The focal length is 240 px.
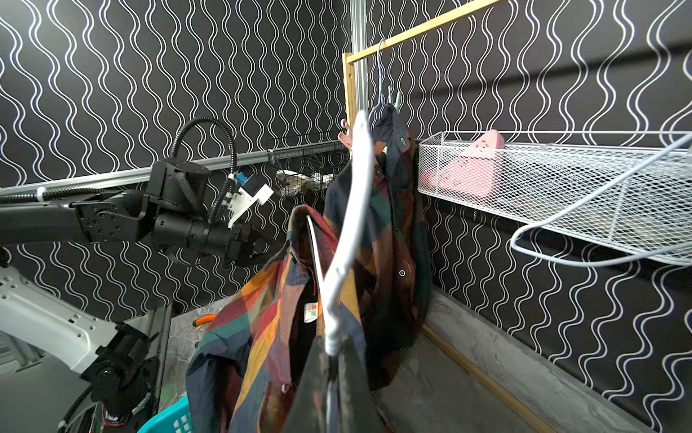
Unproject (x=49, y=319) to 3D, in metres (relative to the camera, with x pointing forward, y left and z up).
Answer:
(0.385, 0.457, -0.159)

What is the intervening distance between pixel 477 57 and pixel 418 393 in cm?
66.5

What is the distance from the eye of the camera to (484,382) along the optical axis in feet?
1.534

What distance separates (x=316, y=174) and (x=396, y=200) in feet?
1.251

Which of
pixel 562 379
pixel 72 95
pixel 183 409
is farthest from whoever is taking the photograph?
pixel 72 95

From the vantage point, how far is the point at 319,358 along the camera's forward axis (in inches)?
2.96

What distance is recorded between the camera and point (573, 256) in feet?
1.552

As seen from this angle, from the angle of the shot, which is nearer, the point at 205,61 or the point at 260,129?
the point at 205,61

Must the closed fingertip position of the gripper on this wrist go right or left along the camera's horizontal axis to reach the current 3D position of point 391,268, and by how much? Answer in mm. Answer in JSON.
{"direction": "right", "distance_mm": 102}

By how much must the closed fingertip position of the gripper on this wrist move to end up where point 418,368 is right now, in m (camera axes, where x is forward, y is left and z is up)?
(0.413, -0.171, -0.253)

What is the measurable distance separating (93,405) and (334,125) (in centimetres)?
87.5

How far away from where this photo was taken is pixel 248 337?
29.9cm

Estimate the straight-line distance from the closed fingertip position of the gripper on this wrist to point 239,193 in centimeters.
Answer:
36.4

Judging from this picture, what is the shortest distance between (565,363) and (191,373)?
69.1 centimetres

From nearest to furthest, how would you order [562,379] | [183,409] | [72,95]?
1. [183,409]
2. [562,379]
3. [72,95]

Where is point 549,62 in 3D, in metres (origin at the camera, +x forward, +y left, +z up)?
(0.440, -0.388, 0.256)

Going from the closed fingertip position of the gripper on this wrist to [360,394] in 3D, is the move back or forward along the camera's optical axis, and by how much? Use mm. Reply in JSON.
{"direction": "back", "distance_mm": 28}

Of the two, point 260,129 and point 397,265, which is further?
point 260,129

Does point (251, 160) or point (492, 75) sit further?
point (251, 160)

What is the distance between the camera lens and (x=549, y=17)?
0.430 meters

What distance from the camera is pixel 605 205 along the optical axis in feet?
1.047

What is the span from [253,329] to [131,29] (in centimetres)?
68.9

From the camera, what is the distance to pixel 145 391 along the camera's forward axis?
478mm

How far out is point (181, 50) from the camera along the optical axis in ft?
1.988

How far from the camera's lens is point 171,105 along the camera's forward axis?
625 millimetres

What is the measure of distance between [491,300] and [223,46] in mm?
933

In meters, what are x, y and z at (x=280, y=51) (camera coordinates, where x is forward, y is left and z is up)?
(0.717, 0.167, 0.445)
